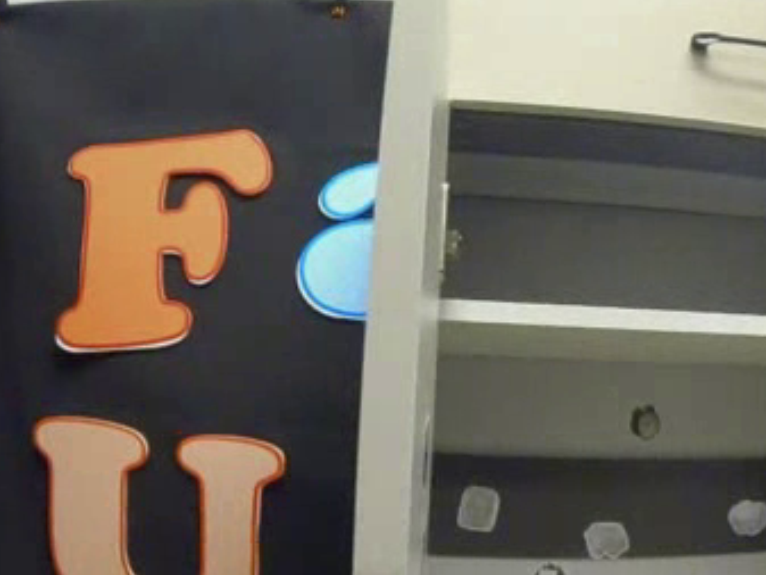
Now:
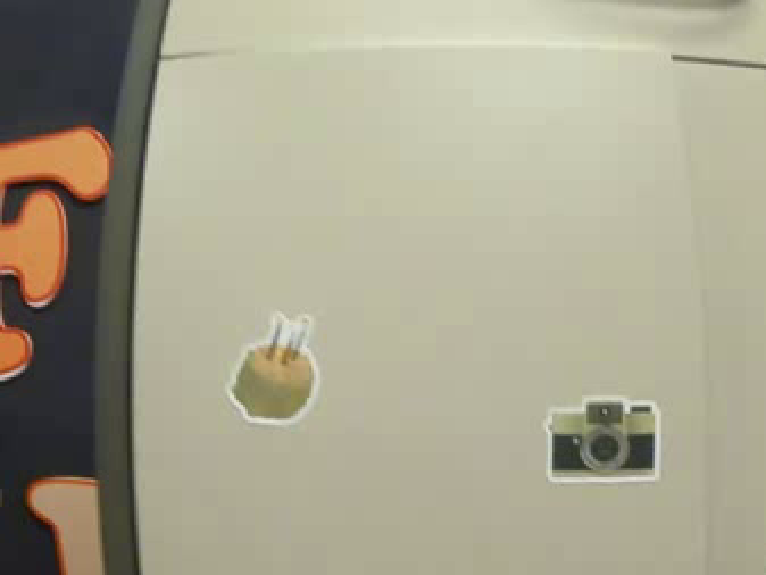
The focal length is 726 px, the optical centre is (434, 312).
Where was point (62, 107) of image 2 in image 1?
[222, 110]
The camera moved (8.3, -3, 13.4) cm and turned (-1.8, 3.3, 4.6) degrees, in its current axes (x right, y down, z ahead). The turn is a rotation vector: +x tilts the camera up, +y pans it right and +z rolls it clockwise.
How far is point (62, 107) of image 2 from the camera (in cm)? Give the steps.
In image 1: (222, 110)
Lens distortion: too large to triangulate
Estimated depth ≈ 75.4 cm
